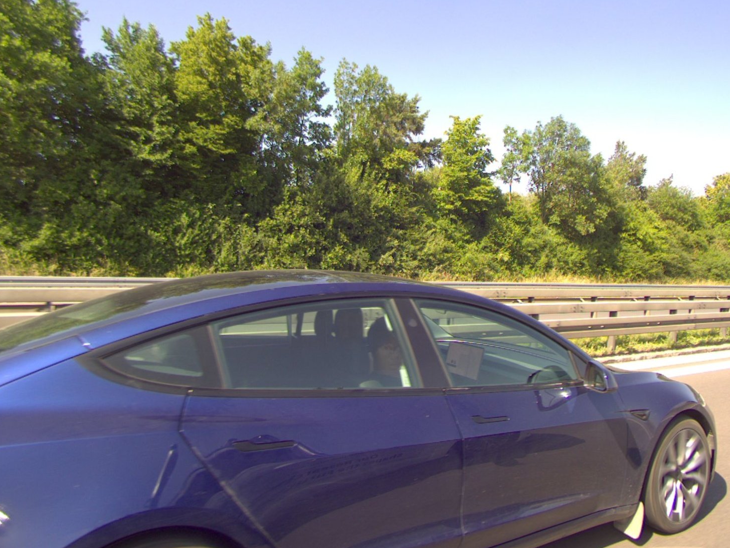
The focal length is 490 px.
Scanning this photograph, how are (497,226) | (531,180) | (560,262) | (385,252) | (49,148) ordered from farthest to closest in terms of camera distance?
(531,180) > (560,262) > (497,226) > (385,252) > (49,148)

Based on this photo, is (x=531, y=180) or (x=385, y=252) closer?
(x=385, y=252)

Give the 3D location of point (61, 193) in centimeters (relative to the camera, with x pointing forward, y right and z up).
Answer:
(2080, -1259, 319)

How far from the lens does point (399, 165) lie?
29.7 m

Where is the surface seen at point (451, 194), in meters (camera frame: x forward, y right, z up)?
(31.08, 5.53, 4.84)

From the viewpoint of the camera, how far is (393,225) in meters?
28.5

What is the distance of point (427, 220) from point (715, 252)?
3440 centimetres

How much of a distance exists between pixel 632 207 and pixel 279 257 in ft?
113

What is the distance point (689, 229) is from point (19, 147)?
2101 inches

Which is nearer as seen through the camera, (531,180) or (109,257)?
(109,257)

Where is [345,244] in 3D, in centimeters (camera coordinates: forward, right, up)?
(2642, -101, 152)

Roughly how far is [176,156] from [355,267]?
10241 millimetres

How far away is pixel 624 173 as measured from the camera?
38.7 meters

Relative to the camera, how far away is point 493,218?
3214cm

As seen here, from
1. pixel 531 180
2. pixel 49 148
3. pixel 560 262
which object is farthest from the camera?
pixel 531 180

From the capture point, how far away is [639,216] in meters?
42.6

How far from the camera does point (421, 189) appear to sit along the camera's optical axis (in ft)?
115

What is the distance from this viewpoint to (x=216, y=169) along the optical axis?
25.3 m

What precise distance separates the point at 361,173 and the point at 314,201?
3.23m

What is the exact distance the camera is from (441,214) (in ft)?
104

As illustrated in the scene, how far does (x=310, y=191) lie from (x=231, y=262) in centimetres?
524

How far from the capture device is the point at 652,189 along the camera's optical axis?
161 ft

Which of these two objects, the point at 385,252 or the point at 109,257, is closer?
the point at 109,257
